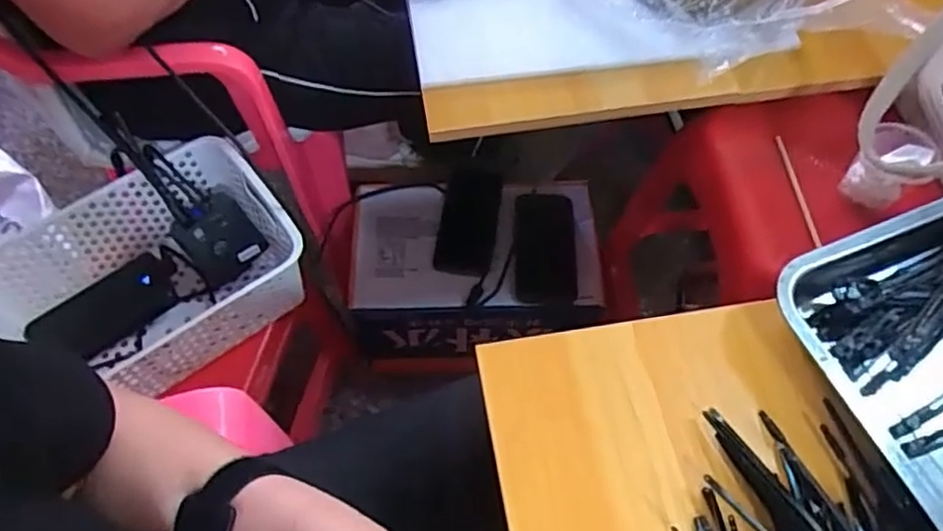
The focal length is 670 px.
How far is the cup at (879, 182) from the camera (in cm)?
60.1
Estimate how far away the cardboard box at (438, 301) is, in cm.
94.8
